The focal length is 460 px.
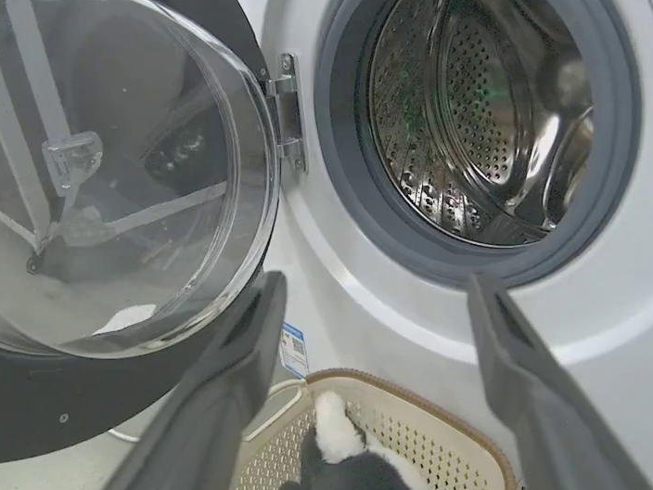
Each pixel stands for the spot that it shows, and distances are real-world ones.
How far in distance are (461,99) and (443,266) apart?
0.404m

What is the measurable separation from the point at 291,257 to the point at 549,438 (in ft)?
1.952

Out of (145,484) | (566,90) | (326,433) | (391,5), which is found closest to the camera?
(145,484)

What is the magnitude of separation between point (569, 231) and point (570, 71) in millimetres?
410

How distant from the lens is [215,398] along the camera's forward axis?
78mm

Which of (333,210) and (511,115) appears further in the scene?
(511,115)

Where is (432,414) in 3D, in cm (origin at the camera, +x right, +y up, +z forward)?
(12.8, -20.4, 53.4)

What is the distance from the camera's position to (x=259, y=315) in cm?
9.5

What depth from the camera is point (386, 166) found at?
58.3 cm

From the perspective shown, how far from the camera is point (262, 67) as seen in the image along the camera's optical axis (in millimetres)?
513

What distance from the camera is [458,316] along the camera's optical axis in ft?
1.595

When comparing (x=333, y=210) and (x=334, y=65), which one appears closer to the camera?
(x=334, y=65)

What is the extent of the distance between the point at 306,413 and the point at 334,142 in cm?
35.5

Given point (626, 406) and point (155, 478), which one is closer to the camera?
point (155, 478)

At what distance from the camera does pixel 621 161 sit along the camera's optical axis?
0.316 meters

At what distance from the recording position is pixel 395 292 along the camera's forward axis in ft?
1.793

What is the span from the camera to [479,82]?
73.8 centimetres

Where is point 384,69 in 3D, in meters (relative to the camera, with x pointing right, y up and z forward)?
(0.071, 0.214, 0.557)

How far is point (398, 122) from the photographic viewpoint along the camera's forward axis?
63.0 cm

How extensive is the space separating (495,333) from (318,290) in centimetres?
55.5

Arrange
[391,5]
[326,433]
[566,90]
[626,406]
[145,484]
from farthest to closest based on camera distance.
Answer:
[566,90], [326,433], [391,5], [626,406], [145,484]

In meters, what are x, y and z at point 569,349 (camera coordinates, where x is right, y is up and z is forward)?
(0.220, -0.094, 0.391)

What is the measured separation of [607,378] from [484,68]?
54.1 centimetres
